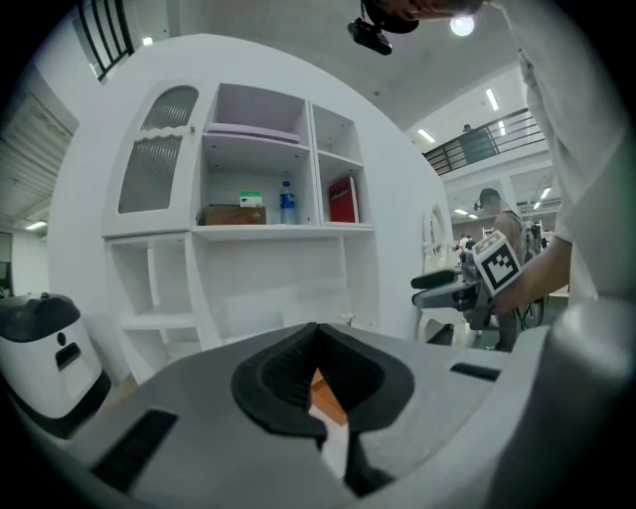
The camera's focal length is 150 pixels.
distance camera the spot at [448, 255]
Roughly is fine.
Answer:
1.43 metres or so.
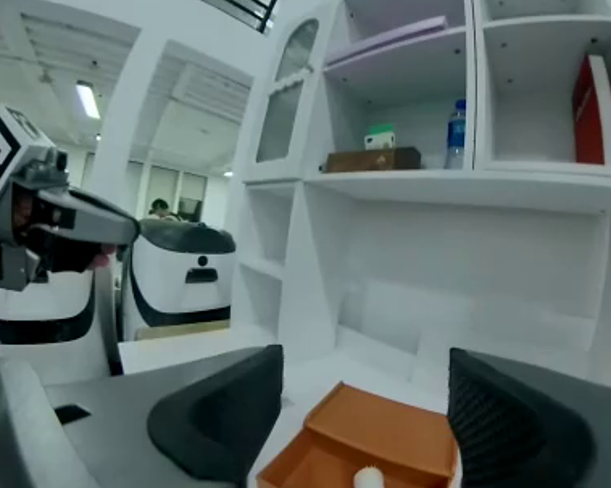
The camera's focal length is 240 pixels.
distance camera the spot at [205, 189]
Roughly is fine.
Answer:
6.15 metres or so.
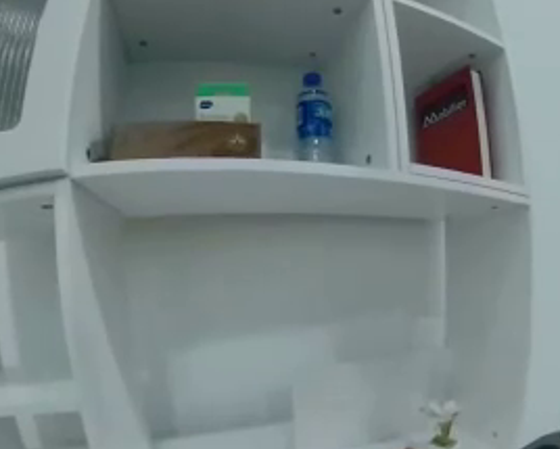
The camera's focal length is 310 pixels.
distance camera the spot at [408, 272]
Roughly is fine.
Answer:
0.71 metres or so.
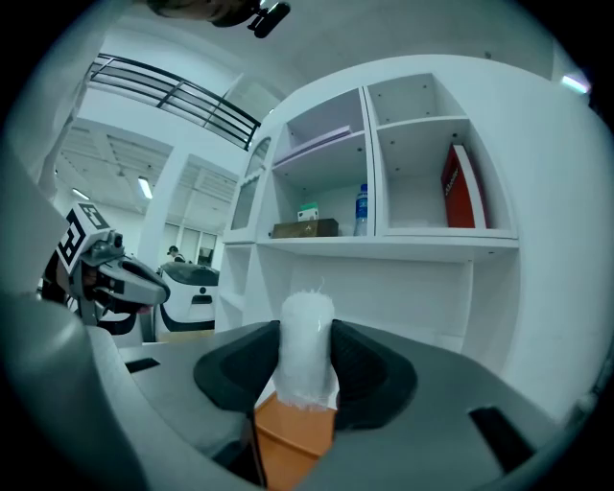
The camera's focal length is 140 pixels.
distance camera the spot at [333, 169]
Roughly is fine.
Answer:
0.52 metres or so.
